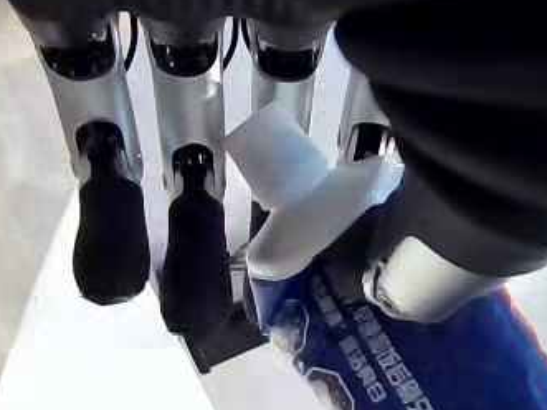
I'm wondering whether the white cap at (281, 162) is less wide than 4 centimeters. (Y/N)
Y
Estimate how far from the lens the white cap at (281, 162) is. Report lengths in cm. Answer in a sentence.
The white cap at (281, 162) appears at a camera distance of 11.3 centimeters.
